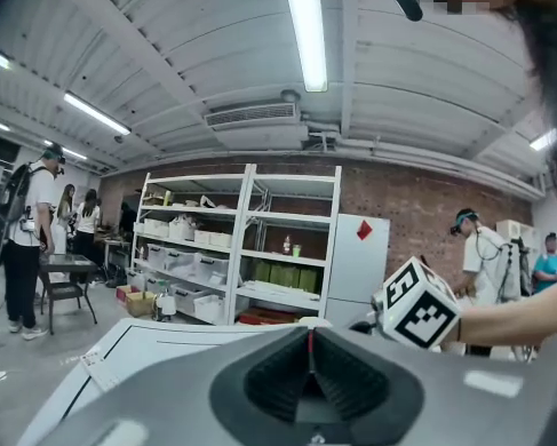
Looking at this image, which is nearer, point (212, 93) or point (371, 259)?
point (371, 259)

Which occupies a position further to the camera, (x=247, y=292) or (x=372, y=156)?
(x=372, y=156)

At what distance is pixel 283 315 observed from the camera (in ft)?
6.400

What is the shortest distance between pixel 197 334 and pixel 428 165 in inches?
116.71

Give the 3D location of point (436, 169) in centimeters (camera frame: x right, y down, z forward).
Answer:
(219.7, -83.5, 182.5)

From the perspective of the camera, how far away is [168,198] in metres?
2.517

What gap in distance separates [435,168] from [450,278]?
5.266ft

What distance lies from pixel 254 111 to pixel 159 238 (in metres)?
2.131

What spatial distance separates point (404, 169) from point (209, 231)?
10.392 feet

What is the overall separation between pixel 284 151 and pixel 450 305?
9.002 ft

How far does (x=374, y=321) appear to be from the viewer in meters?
0.196

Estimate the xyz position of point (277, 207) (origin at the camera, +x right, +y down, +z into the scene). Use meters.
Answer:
(-0.019, -0.227, 2.539)

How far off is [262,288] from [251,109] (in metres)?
2.177

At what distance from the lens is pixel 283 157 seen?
8.946ft

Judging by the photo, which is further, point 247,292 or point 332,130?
point 332,130

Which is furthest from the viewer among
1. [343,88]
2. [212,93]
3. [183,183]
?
[183,183]

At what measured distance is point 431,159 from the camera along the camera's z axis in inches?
68.55

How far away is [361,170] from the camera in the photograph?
2324 millimetres

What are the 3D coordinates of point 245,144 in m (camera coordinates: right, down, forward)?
(-0.543, -1.245, 2.680)

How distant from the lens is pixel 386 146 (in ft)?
6.113

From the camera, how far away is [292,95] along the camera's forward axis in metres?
1.504

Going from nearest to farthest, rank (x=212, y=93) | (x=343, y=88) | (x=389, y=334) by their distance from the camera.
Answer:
(x=389, y=334) → (x=343, y=88) → (x=212, y=93)

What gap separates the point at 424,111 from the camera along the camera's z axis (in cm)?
149.2
